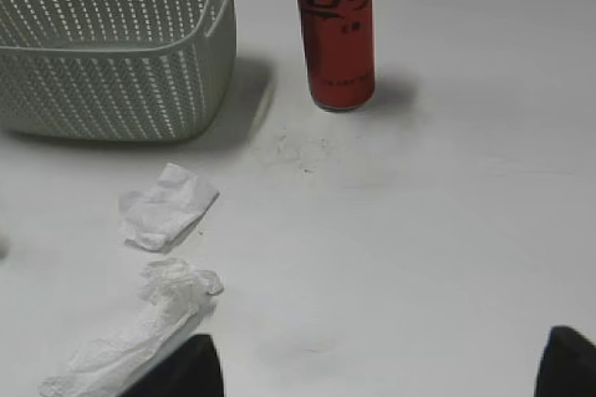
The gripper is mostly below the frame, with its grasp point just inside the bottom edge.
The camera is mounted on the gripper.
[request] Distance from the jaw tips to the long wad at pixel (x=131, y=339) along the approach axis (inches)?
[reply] 7.9 in more.
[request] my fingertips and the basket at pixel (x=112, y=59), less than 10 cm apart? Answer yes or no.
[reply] No.
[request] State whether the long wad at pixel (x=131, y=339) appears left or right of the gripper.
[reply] Left, I think.
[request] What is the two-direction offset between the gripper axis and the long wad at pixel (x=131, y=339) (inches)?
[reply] Move the gripper 5.5 in left and 4.5 in down.
